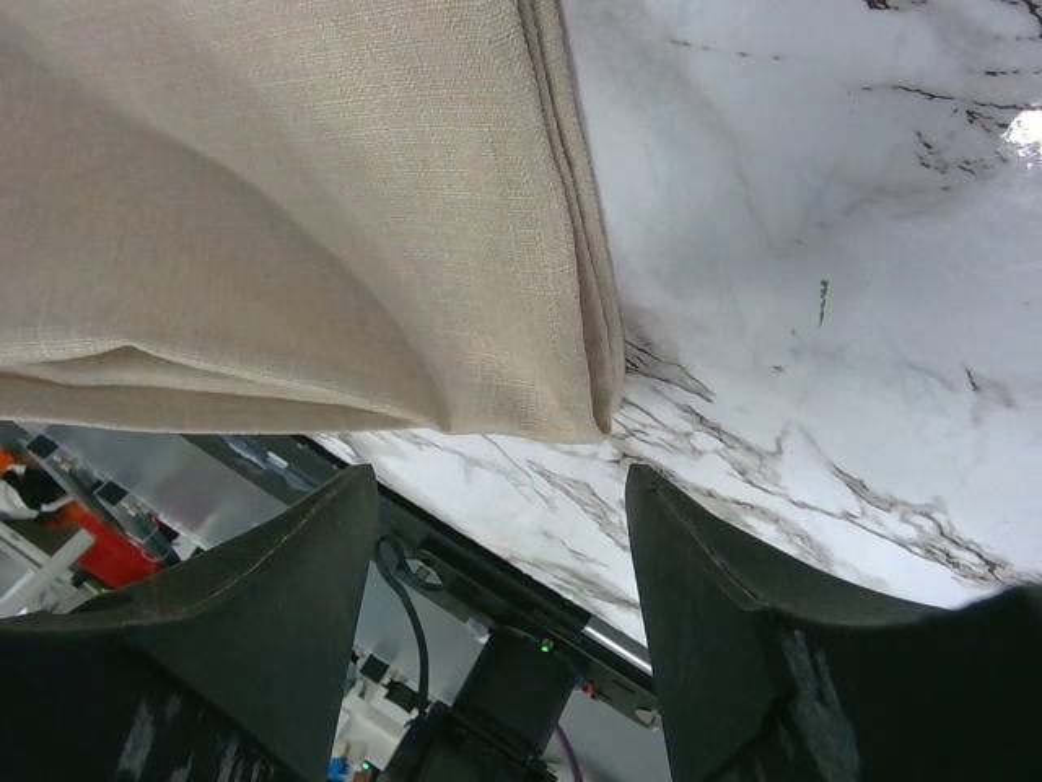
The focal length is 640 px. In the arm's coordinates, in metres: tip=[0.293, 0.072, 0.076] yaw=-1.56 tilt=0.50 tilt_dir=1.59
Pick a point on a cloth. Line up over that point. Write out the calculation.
Cloth: at (310, 215)
Where the gripper would land: (596, 331)
Error right in the picture ≈ -0.090 m
Error up in the picture ≈ 0.016 m
Picture right, in the arm's axes = (cos(yaw), sin(yaw)) = (cos(-1.56), sin(-1.56)) = (0.011, -1.000)
Picture up, in the arm's axes = (-sin(yaw), cos(yaw)) = (1.000, 0.011)
Move = error right × picture right + error up × picture up = -0.090 × (0.011, -1.000) + 0.016 × (1.000, 0.011) = (0.015, 0.090) m
New position = tip + move = (0.293, 0.072) + (0.015, 0.090) = (0.308, 0.162) m
Length of the move = √(0.015² + 0.090²) = 0.091 m
Lined up already (within 0.02 m)? 0.091 ≥ 0.02, so no
